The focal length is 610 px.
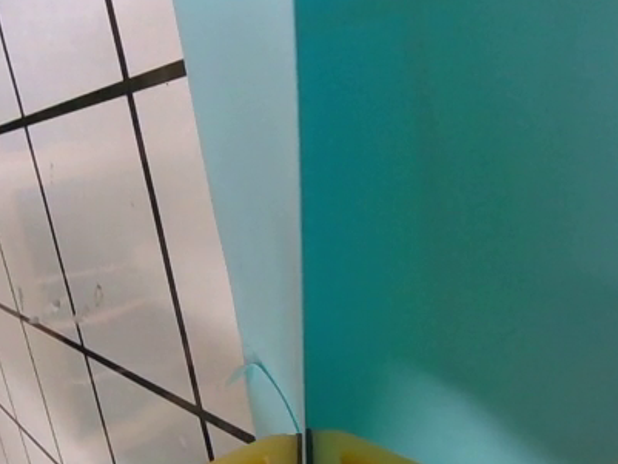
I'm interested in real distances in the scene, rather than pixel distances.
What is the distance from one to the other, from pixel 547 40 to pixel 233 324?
0.350ft

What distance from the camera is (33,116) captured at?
234 millimetres

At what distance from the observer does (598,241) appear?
78mm

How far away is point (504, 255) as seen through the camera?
3.47 inches

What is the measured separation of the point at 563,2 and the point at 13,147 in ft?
0.818

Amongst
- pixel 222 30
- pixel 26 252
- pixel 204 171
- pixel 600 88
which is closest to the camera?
pixel 600 88

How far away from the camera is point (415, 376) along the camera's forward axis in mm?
107

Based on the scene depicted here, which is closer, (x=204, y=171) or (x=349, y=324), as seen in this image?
(x=349, y=324)

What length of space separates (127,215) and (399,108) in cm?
12.0

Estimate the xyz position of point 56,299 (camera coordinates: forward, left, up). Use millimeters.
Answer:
(275, 116, -31)

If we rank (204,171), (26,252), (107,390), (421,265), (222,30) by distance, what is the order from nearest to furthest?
(421,265) → (222,30) → (204,171) → (107,390) → (26,252)

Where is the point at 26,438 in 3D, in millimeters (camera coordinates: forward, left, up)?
(428, 203, -149)

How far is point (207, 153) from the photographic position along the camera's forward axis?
0.146 meters

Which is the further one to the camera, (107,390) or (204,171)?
(107,390)

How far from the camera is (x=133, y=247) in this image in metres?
0.194

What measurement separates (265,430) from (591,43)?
12.3 cm

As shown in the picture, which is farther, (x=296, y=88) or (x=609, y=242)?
(x=296, y=88)

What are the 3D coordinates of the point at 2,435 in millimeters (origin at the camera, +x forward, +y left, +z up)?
(515, 266, -177)

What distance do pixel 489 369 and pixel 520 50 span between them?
0.157ft

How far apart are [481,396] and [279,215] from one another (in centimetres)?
5.4

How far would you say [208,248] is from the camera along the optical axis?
157 millimetres

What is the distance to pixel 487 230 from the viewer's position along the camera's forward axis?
0.089m

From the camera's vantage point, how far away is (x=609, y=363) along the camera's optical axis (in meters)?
0.082
